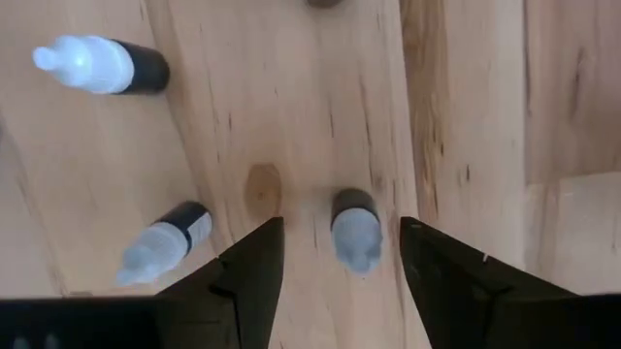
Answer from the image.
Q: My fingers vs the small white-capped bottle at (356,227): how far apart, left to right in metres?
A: Right by 0.003 m.
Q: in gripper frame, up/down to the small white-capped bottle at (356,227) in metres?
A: Up by 0.003 m.
